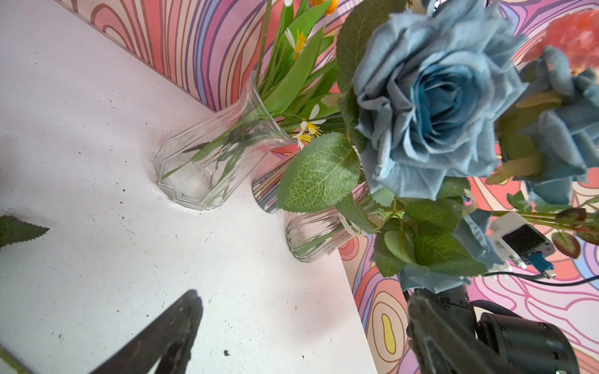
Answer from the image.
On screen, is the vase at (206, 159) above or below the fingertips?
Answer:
above
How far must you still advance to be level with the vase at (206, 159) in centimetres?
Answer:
18.6 centimeters
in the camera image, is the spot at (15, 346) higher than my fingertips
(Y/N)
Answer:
N
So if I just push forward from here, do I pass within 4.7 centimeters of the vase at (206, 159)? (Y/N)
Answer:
N
